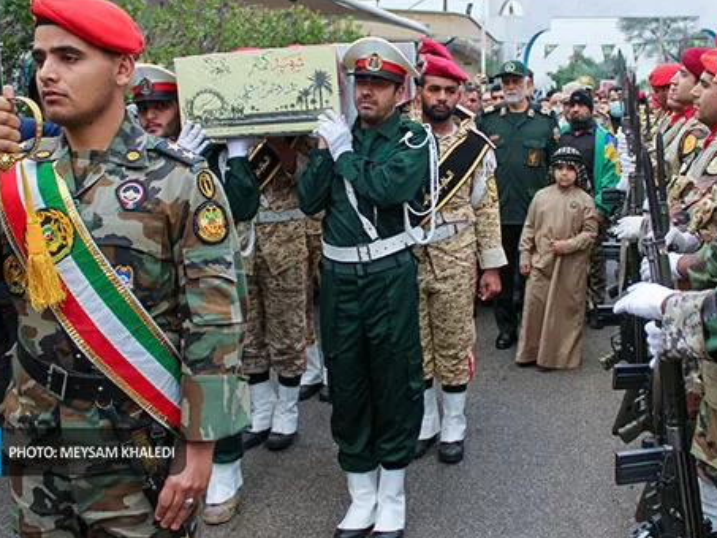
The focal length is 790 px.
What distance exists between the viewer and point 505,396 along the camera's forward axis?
208 inches

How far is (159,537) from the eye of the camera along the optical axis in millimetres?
2077

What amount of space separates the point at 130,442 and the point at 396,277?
1.59m

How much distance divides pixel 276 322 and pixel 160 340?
2.38 m

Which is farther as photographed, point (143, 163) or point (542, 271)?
point (542, 271)

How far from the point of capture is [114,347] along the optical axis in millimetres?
1988

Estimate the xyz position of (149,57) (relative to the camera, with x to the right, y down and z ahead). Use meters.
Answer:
(-2.09, -2.11, 7.88)

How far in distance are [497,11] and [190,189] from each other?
2669 cm

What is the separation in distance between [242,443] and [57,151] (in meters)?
2.40

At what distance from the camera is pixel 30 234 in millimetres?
1915

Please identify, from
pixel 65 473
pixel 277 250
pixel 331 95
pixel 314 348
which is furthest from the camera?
pixel 314 348

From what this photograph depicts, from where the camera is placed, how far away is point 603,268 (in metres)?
7.12

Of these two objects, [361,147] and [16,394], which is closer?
[16,394]

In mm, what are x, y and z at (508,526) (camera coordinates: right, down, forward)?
(681, 1164, 3587)

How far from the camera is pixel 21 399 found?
6.78ft

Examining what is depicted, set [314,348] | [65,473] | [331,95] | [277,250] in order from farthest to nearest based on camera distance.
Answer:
[314,348], [277,250], [331,95], [65,473]

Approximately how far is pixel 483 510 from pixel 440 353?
91 cm

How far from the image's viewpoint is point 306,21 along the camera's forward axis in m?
14.6

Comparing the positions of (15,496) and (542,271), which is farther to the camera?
(542,271)

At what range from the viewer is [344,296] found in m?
3.39

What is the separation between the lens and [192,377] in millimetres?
1991

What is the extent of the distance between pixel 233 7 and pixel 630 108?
8757 millimetres

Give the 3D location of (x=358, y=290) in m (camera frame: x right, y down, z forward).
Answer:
(0.00, 0.09, 3.36)
